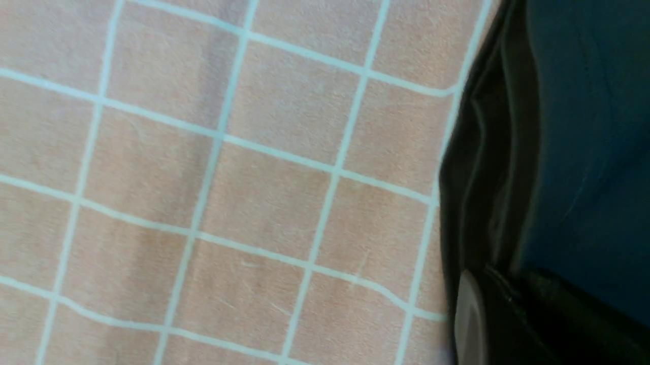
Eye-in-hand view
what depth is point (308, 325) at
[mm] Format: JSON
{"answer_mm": 186}
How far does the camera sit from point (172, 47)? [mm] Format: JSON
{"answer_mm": 174}
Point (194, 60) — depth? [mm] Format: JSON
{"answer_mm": 175}
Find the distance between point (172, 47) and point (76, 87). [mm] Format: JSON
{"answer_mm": 40}
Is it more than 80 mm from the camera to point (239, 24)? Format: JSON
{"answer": true}
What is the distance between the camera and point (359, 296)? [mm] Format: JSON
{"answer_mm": 185}
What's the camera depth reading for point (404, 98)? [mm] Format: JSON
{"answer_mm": 178}
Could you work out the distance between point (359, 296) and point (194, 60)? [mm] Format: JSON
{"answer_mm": 113}
